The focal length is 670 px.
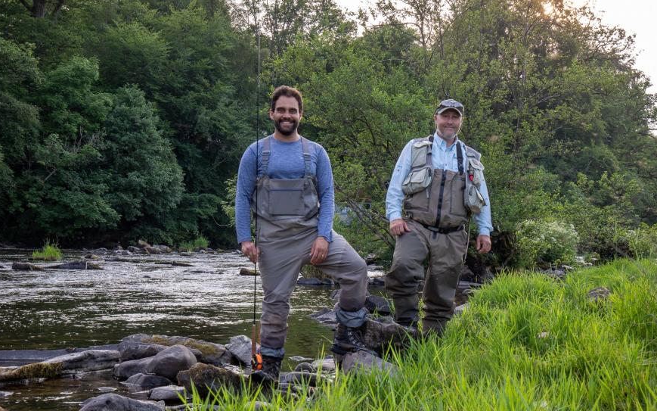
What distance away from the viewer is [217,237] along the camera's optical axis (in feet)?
126

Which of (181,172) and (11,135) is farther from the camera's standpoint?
(181,172)

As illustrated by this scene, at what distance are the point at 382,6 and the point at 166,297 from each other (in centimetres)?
925

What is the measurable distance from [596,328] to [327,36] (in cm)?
1092

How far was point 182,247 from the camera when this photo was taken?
1279 inches

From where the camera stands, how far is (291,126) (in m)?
4.53

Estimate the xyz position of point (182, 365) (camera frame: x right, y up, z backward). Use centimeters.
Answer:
(-116, -128, -532)

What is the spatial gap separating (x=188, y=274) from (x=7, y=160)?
15907 millimetres

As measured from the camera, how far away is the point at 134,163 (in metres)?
32.7

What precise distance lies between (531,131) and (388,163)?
324 cm

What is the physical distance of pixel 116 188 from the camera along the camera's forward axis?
32.3 meters

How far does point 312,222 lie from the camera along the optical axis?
4553mm

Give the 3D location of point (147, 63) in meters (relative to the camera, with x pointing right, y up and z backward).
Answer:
(-10.16, 7.91, -37.31)

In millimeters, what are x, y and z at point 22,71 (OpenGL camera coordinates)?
(-11740, 5132, -25605)

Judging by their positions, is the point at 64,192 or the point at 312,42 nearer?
the point at 312,42

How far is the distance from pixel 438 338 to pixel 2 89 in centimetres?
2600

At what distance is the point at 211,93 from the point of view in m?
39.8

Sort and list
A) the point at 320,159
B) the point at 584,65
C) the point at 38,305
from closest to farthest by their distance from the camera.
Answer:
the point at 320,159 < the point at 38,305 < the point at 584,65

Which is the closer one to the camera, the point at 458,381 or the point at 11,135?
the point at 458,381

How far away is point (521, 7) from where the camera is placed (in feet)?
51.4

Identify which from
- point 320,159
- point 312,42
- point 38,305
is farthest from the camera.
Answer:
point 312,42

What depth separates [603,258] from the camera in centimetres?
1572

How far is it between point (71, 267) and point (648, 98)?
39.2 metres
